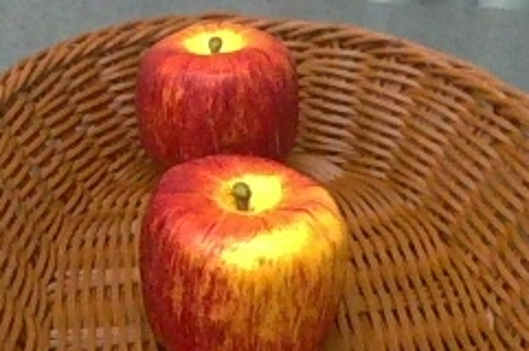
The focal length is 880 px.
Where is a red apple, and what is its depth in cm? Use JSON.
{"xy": [242, 238], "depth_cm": 26.6}
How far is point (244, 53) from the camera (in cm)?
35.5
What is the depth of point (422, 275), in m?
0.344
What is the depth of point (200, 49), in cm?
36.3
